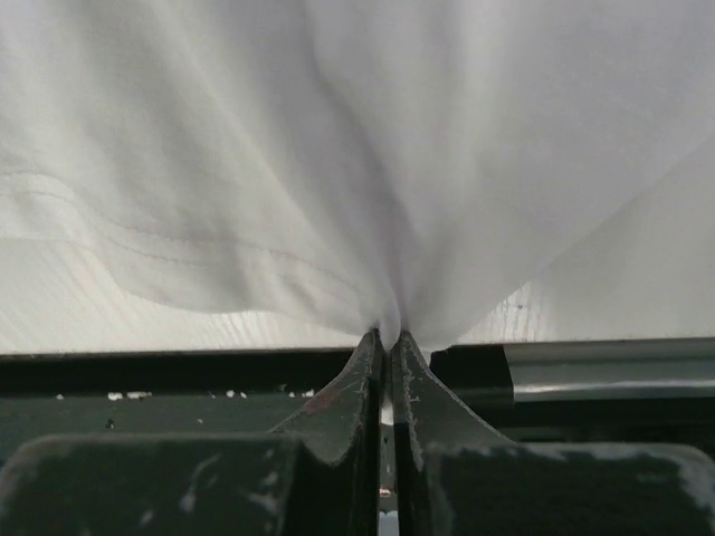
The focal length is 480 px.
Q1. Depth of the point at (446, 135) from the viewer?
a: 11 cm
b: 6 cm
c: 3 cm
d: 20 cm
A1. a: 11 cm

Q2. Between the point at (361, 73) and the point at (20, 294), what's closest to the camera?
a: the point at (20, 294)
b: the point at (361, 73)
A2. b: the point at (361, 73)

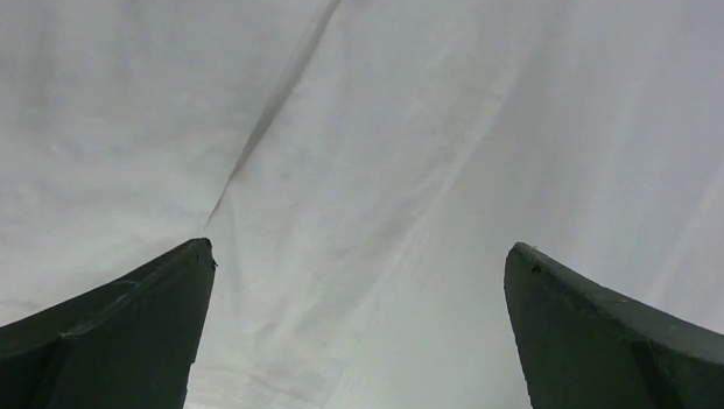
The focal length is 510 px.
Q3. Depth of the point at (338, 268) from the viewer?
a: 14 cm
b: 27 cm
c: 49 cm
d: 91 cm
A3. b: 27 cm

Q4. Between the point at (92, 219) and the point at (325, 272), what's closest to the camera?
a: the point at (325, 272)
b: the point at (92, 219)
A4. b: the point at (92, 219)

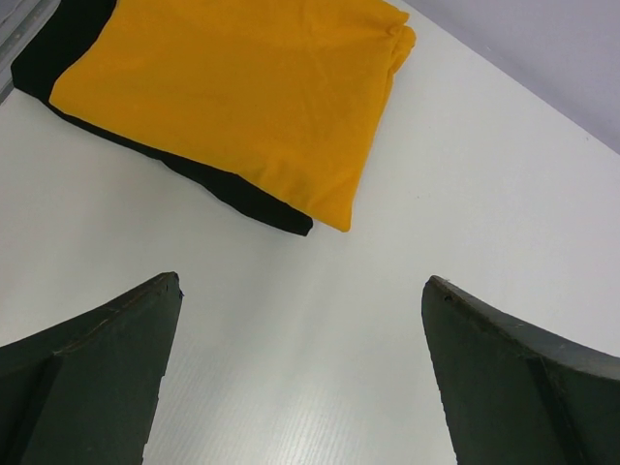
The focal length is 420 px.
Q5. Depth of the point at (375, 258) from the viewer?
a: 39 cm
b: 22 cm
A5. a: 39 cm

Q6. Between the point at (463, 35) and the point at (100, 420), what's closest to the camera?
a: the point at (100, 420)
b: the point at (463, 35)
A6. a: the point at (100, 420)

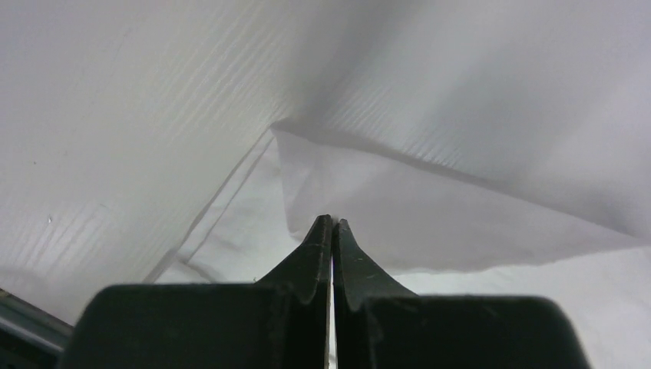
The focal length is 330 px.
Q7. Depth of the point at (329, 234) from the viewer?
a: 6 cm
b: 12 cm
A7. b: 12 cm

